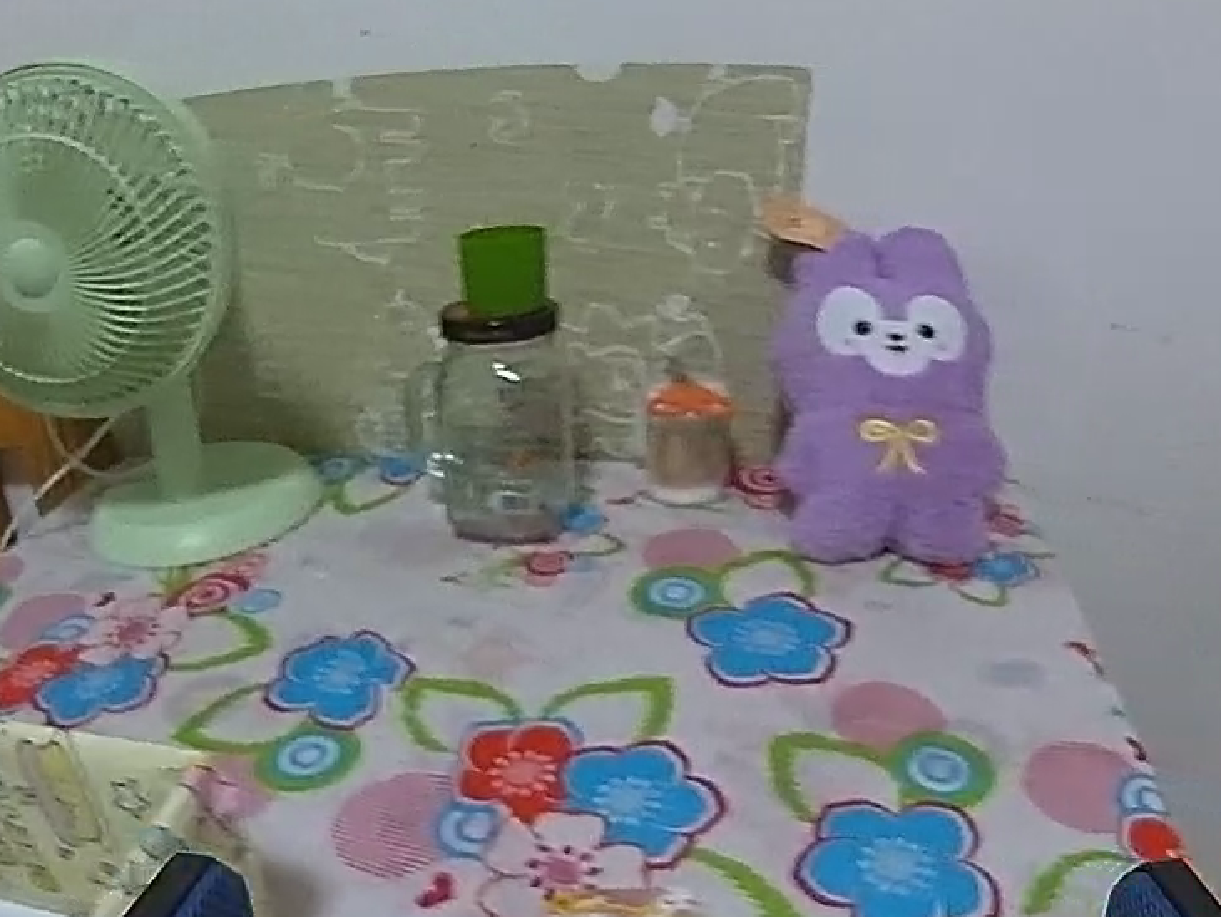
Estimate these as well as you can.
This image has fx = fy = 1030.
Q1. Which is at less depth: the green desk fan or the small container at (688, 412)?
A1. The green desk fan is nearer.

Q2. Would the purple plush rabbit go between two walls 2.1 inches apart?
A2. No

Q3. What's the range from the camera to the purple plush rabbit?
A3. It's roughly 23.6 inches from the lens.

